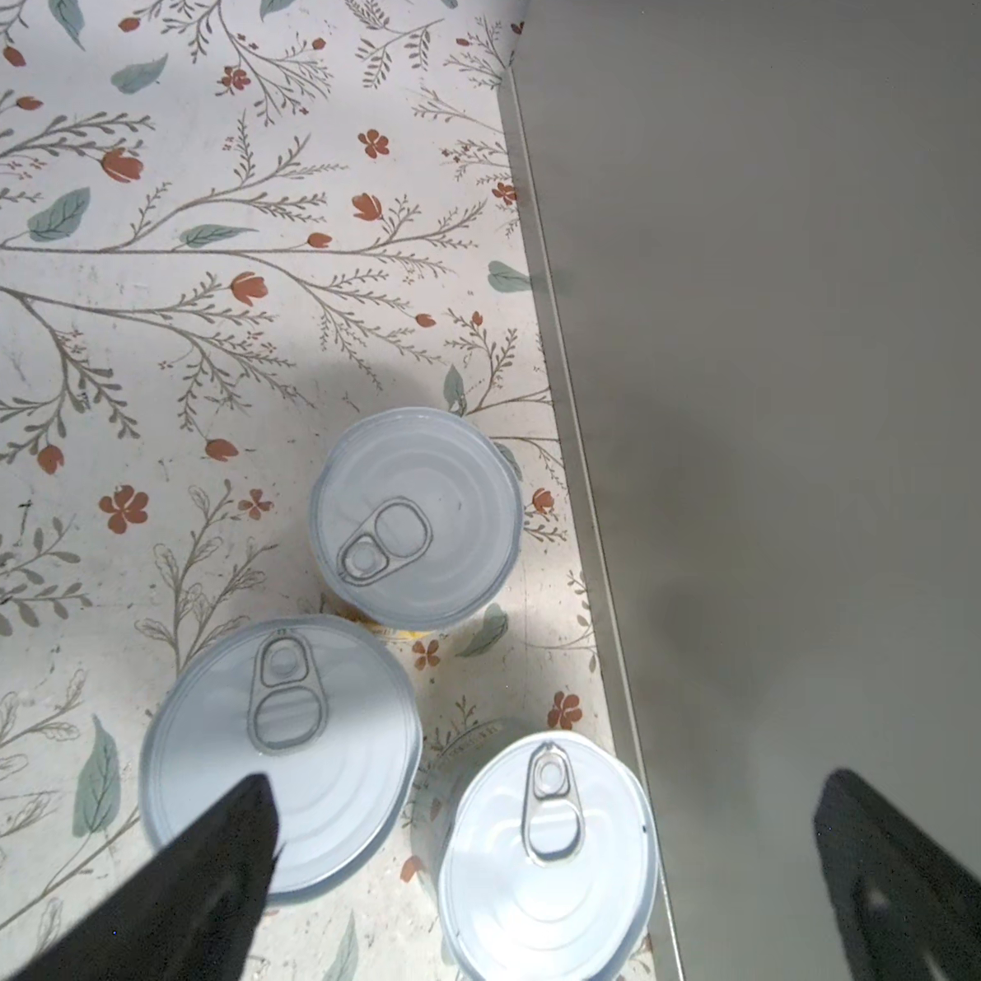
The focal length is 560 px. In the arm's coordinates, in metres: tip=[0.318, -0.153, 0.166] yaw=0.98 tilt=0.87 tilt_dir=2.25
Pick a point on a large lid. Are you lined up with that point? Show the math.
Large lid: at (543, 896)
Spot straight below the gripper: (418, 748)
Offset right in the picture ≈ 0.033 m
Offset up in the picture ≈ -0.039 m
Picture right, in the arm's axes = (cos(yaw), sin(yaw)) = (cos(0.98), sin(0.98)) = (0.557, 0.830)
Picture up, in the arm's axes = (-sin(yaw), cos(yaw)) = (-0.830, 0.557)
Move = offset right × picture right + offset up × picture up = 0.033 × (0.557, 0.830) + (-0.039) × (-0.830, 0.557) = (0.051, 0.006) m
Target = tip + move = (0.318, -0.153) + (0.051, 0.006) = (0.369, -0.147) m
Distance to move = √(0.051² + 0.006²) = 0.051 m
Lined up (within 0.02 m)? 0.051 ≥ 0.02, so no
